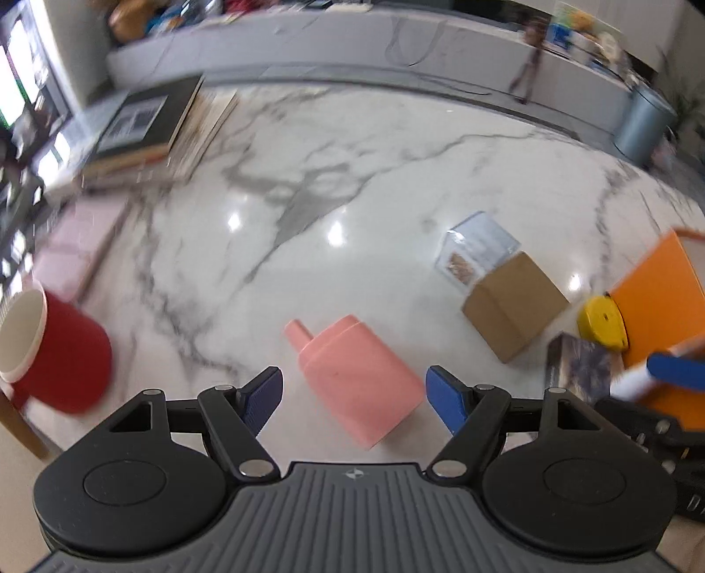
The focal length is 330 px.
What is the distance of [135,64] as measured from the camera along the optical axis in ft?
4.487

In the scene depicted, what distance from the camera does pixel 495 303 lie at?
0.698ft

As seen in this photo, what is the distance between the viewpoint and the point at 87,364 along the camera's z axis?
19.2 cm

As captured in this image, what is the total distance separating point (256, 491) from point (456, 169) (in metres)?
0.371

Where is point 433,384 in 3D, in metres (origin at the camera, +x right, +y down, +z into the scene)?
(0.034, 0.038, 0.133)

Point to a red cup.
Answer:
(52,352)

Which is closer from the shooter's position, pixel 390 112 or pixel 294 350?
pixel 294 350

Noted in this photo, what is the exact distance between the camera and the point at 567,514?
0.039 m

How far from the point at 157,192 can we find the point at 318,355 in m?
0.306

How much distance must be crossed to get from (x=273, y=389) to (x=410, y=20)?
5.320 ft

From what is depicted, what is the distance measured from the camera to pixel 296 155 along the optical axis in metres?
0.355

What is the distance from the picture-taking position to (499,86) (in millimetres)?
1268

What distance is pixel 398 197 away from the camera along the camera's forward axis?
0.321 m

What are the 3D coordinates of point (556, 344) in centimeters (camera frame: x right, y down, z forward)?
(16.3, 4.0, 22.7)

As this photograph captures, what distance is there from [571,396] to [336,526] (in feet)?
0.263

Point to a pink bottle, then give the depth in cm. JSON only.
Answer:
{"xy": [353, 379], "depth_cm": 17.4}

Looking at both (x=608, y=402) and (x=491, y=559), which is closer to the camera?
(x=491, y=559)

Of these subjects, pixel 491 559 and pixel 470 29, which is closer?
pixel 491 559

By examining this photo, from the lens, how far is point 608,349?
0.225 meters
